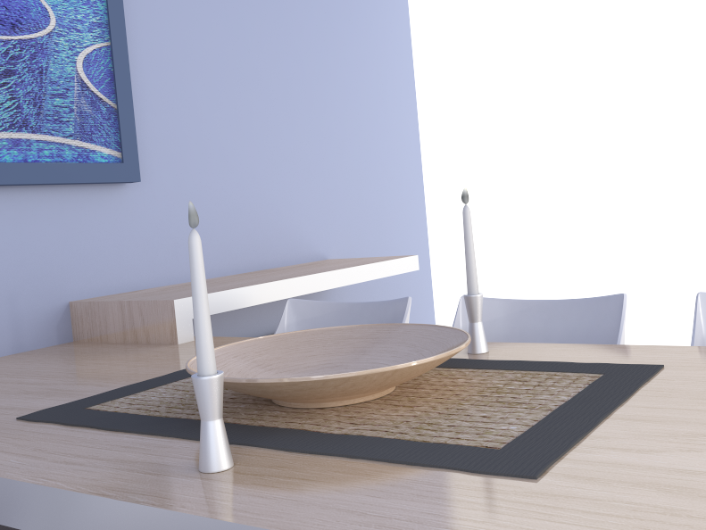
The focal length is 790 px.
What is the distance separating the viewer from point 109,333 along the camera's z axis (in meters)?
2.35

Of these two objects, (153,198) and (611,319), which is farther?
(153,198)

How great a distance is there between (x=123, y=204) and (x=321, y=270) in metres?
0.70

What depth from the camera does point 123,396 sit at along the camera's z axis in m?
1.54

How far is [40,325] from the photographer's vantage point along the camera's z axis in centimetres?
237

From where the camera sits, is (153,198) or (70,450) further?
(153,198)

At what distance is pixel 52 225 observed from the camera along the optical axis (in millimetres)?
2406

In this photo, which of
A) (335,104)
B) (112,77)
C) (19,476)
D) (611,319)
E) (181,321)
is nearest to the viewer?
(19,476)

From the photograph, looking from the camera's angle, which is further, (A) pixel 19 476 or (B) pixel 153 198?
(B) pixel 153 198

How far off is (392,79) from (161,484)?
10.6 ft

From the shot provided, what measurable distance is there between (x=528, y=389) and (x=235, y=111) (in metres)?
2.07

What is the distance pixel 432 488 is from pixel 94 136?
190 centimetres

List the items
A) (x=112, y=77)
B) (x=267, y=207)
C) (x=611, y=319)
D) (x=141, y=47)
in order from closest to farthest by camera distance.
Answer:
(x=611, y=319) < (x=112, y=77) < (x=141, y=47) < (x=267, y=207)

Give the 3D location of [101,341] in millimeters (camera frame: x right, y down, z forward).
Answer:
(-738, 223, 2374)

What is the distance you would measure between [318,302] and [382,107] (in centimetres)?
176

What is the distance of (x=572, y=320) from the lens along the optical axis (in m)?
1.93

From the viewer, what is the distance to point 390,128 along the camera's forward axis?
3.94 m

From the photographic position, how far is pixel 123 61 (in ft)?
8.34

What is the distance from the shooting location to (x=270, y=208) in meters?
3.20

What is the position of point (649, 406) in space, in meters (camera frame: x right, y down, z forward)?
(0.43, 0.20, 1.13)

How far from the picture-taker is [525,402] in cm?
121

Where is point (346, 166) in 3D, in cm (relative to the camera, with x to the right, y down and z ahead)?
(-3, -45, 363)

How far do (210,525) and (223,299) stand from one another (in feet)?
4.87
